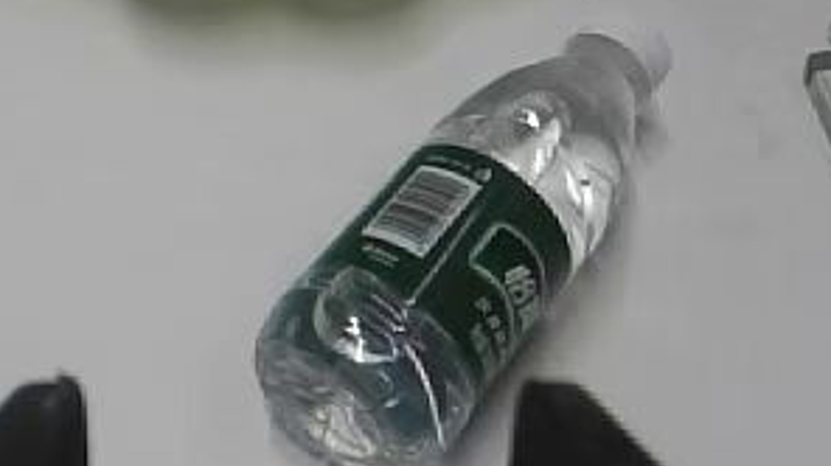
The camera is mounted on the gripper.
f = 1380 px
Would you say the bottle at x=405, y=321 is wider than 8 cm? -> no
